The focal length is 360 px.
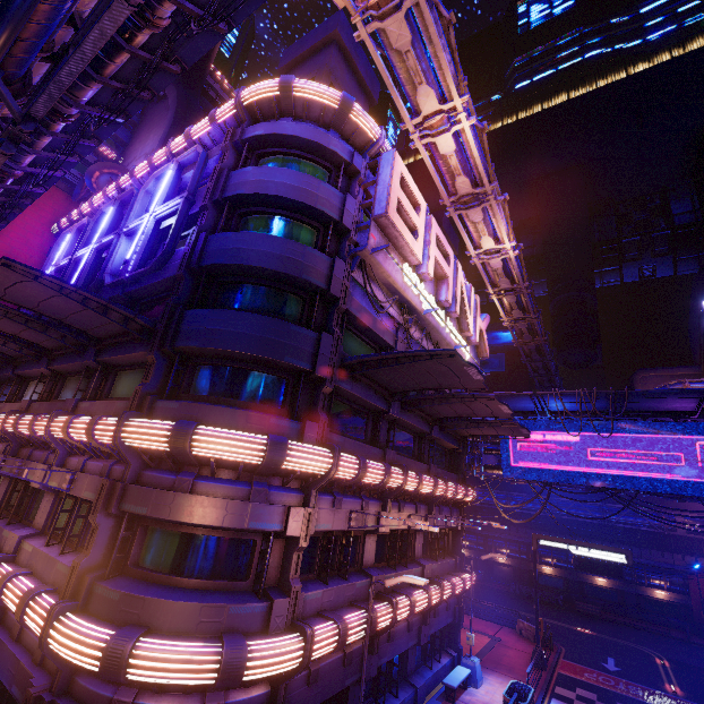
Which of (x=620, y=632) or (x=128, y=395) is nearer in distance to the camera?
(x=128, y=395)

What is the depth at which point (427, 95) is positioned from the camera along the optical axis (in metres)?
14.8

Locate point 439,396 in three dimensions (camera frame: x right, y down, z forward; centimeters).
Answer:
(385, 195, 1591)

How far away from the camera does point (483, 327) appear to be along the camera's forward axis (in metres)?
24.6

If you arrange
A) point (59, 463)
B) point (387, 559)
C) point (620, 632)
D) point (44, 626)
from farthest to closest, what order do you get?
1. point (620, 632)
2. point (387, 559)
3. point (59, 463)
4. point (44, 626)

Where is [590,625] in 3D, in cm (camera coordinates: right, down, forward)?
(2156, 2472, 3287)

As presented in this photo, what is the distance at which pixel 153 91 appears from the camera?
1059 centimetres

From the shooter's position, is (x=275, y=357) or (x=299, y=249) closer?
(x=275, y=357)

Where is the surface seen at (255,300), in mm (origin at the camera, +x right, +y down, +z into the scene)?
(-3278, -1752, 12259)

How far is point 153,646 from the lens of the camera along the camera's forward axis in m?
7.87

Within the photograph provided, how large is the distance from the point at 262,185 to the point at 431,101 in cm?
810

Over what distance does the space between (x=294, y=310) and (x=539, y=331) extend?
27240 mm

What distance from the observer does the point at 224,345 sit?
10905mm

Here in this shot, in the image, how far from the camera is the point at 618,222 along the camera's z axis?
2878 inches

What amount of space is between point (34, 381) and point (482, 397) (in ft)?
75.1

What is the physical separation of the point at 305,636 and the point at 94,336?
41.9 feet

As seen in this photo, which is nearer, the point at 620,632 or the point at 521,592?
the point at 620,632

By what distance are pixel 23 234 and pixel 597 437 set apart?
41.1 meters

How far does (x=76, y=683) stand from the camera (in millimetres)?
8584

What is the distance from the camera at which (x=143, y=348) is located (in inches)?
490

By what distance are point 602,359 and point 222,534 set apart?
78.6 m

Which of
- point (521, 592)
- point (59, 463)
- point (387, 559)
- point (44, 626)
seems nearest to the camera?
point (44, 626)

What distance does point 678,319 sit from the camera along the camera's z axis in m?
69.2
